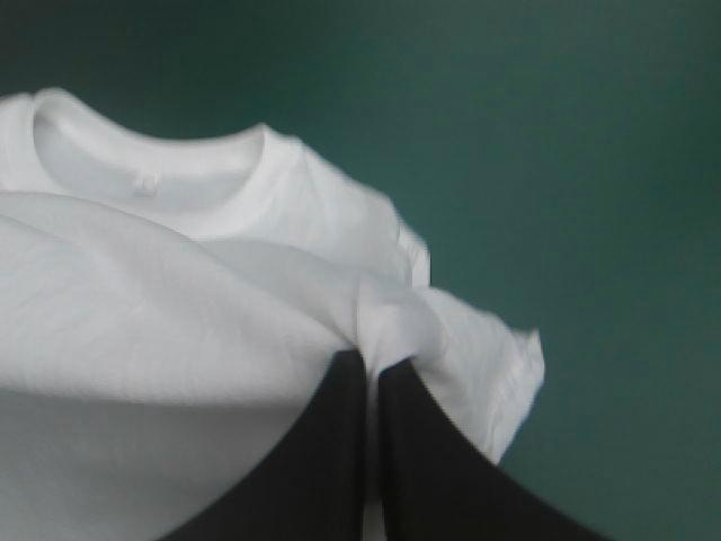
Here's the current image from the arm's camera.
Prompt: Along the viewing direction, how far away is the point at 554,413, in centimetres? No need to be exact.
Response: Close to 34 cm.

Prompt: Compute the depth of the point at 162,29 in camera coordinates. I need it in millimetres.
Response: About 440 mm from the camera.

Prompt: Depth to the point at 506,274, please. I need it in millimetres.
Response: That's 369 mm.

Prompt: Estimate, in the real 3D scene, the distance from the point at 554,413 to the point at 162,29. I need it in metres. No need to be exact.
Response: About 0.40 m apart.

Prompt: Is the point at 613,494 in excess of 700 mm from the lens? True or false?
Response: False

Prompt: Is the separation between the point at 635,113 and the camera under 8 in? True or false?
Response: False

